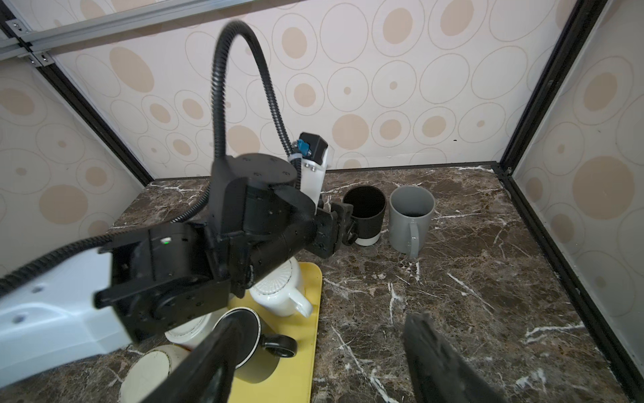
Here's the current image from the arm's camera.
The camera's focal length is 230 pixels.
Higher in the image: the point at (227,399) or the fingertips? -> The fingertips.
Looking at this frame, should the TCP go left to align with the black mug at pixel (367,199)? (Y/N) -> N.
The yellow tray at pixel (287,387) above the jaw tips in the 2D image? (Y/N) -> N.
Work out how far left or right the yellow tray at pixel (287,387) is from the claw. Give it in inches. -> Left 2.0 in.
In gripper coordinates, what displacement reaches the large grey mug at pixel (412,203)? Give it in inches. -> Right 7.5 in; down 5.1 in; forward 13.6 in.
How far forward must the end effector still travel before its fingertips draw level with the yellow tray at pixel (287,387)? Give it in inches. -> 5.2 in.
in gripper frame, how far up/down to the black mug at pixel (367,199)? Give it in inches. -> Down 5.4 in.
